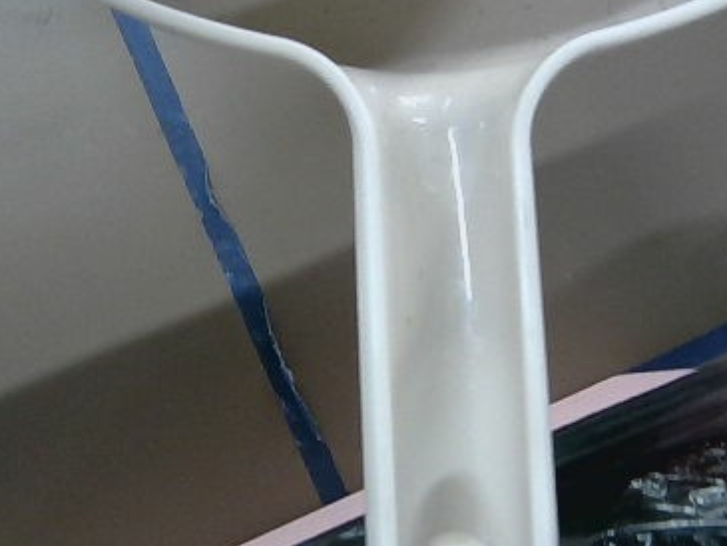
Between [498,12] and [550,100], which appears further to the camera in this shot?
[550,100]

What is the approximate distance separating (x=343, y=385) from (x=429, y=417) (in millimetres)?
192

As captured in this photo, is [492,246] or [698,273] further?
[698,273]

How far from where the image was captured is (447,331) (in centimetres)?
15.5

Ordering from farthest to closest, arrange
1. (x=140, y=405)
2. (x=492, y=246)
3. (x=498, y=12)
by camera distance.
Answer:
(x=140, y=405), (x=498, y=12), (x=492, y=246)

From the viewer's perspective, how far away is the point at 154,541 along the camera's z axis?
341mm

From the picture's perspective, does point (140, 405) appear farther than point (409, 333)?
Yes

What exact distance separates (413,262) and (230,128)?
20.8cm

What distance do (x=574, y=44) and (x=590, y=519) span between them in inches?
4.84

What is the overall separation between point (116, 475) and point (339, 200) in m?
0.130

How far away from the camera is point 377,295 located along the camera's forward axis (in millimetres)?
153

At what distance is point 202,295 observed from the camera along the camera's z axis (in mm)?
345

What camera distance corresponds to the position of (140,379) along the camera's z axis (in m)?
0.344

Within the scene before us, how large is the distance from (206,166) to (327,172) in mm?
45

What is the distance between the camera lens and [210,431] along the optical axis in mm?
343

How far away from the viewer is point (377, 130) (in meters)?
0.157

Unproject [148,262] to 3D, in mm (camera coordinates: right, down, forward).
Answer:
(-80, -4, 346)

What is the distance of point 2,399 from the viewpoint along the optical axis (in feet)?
1.127

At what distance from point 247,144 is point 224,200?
2.3 cm

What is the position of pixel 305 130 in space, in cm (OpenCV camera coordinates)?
(-2.2, -5.4, 34.8)

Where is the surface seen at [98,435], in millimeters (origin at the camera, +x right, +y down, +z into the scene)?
(-97, 60, 343)

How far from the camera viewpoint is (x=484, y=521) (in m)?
0.148

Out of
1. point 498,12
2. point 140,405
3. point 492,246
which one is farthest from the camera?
point 140,405
